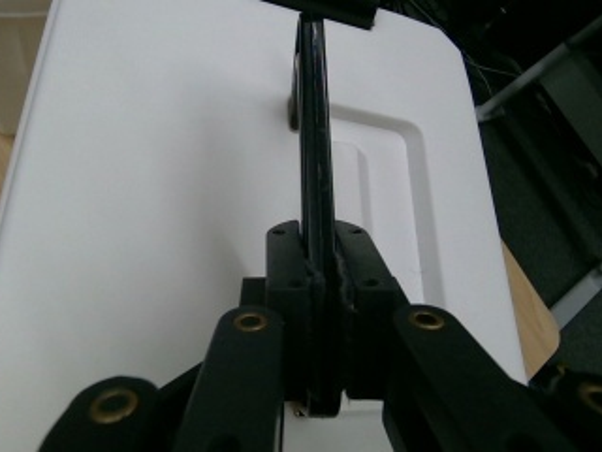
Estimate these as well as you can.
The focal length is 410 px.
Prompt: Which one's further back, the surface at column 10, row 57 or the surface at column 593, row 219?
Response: The surface at column 593, row 219

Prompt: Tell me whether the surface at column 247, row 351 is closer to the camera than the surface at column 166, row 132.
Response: Yes

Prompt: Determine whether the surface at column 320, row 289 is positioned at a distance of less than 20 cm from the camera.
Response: Yes

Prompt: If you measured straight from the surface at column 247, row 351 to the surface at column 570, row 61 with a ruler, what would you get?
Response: 167.7 cm

